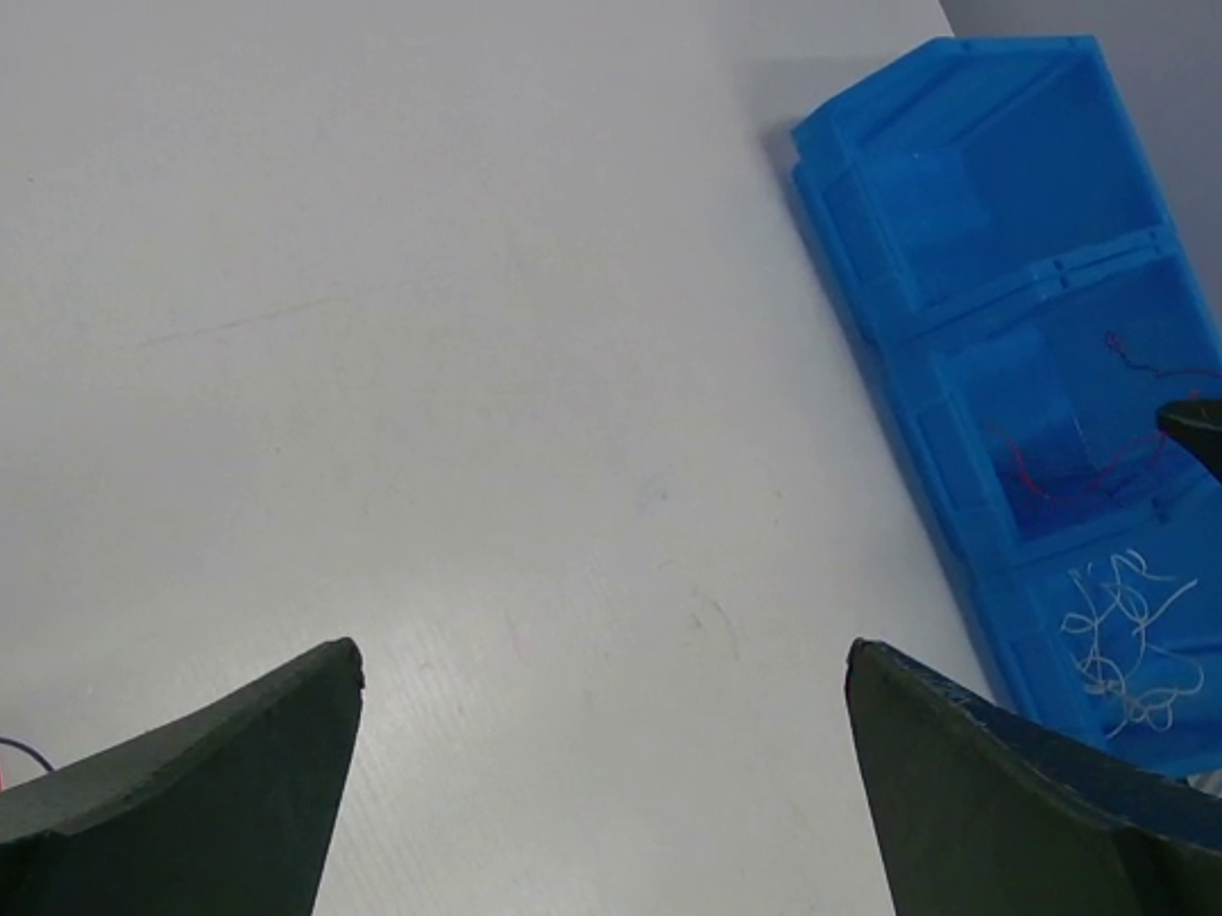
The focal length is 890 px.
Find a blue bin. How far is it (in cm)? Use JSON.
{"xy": [996, 227], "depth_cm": 69.0}
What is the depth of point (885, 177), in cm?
63.3
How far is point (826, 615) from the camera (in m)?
0.52
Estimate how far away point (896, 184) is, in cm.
63.9
